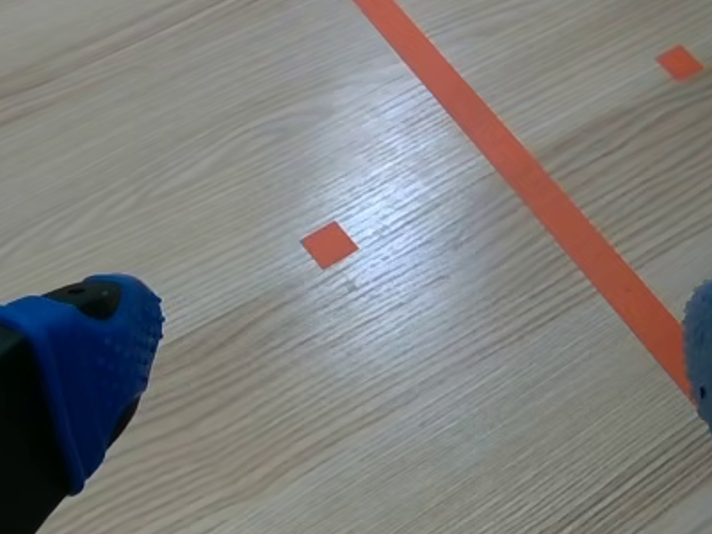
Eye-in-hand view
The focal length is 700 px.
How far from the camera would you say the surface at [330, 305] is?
The depth is 32.2 cm.
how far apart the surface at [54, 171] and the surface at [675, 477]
About 32.8 cm.
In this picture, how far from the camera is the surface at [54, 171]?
I'd estimate 36.5 cm.
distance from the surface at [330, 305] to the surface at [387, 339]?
3.1 cm or so.
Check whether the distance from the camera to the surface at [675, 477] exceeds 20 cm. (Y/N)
Y.
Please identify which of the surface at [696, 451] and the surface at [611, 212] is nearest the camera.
Closer: the surface at [696, 451]
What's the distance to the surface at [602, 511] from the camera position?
It's roughly 27.5 cm from the lens.
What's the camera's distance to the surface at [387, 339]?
It's roughly 31.3 cm from the lens.
